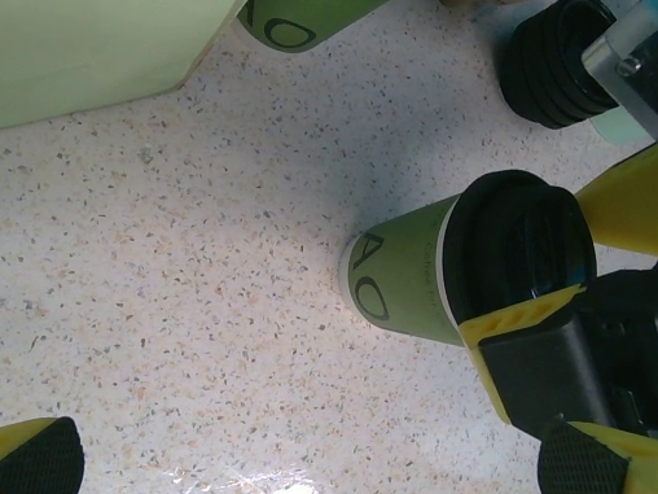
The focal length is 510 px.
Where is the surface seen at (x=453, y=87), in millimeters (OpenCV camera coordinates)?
(92, -118, 381)

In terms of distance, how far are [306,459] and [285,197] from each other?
0.15 m

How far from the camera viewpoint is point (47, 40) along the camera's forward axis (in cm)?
15.8

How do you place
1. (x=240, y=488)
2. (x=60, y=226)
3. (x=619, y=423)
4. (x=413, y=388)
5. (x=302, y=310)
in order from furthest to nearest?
(x=413, y=388)
(x=302, y=310)
(x=240, y=488)
(x=60, y=226)
(x=619, y=423)

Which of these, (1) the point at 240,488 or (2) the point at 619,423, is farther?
(1) the point at 240,488

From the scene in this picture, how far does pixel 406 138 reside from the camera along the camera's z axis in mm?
350

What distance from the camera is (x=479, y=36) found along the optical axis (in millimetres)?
403

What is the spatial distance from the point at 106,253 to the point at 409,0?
27.4cm

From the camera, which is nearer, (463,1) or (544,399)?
(544,399)

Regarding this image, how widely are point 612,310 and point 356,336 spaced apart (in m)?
0.19

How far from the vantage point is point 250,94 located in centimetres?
29.0

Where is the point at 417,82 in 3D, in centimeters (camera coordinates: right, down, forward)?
(6.2, -11.6, 36.2)

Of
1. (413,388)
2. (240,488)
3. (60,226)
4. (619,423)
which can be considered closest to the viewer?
(619,423)

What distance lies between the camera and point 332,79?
32.2 cm

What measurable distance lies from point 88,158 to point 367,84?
0.601 ft

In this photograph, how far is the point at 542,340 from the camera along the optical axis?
0.15 m

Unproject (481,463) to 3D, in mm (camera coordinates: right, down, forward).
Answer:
(108, 154, 358)

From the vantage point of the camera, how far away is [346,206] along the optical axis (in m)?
0.32

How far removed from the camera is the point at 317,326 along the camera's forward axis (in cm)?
29.8

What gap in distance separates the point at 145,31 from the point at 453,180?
249mm

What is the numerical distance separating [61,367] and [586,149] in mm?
453

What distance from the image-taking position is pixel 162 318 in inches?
9.85

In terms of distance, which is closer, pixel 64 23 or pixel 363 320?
pixel 64 23
